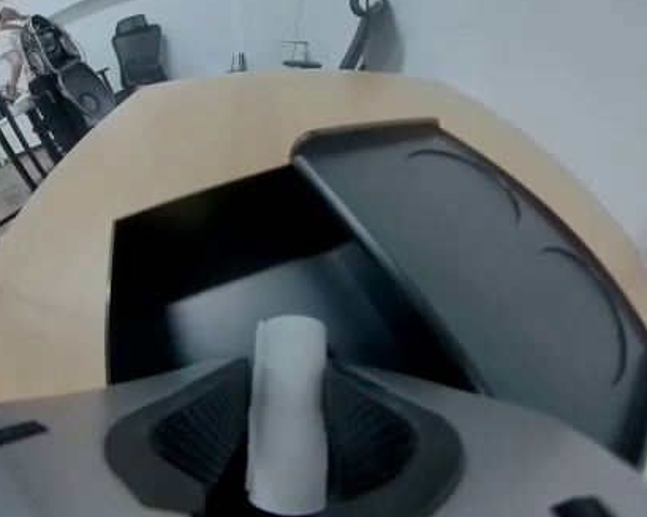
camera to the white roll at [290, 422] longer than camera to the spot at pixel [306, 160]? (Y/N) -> N
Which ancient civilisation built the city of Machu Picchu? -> The Inca
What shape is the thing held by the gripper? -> A cylinder
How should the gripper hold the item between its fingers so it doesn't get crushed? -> With a light, gentle squeeze
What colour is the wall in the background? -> White
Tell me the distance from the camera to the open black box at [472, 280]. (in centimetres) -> approx. 10.2cm
